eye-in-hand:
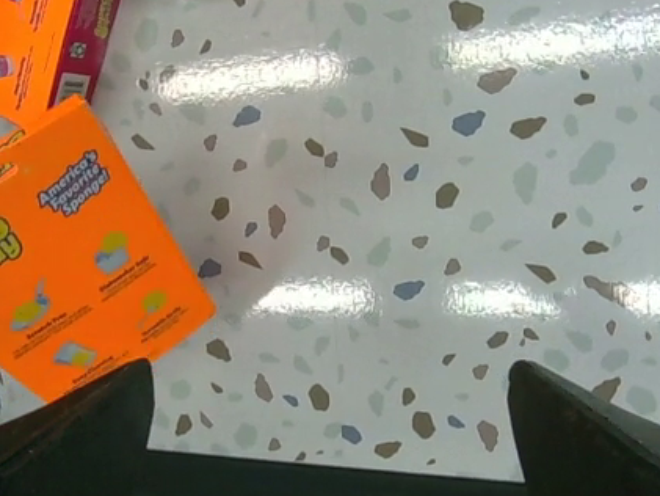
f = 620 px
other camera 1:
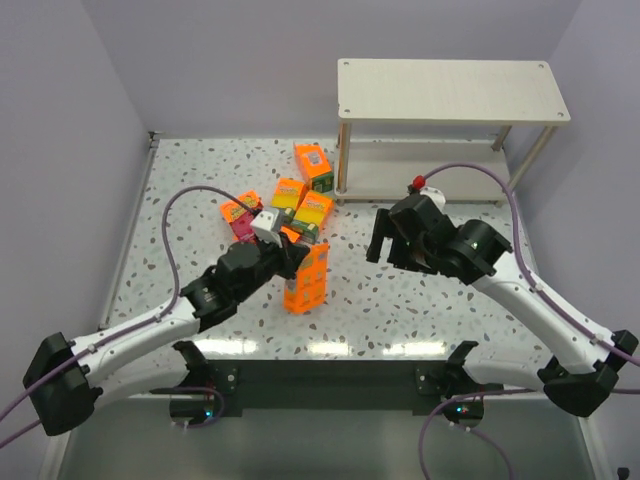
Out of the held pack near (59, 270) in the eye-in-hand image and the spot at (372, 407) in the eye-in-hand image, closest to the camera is the held pack near (59, 270) in the eye-in-hand image.
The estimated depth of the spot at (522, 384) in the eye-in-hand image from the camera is 13.9 centimetres.
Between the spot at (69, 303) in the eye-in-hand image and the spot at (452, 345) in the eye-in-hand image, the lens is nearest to the spot at (69, 303) in the eye-in-hand image.
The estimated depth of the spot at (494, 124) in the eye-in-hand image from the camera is 34.8 centimetres.
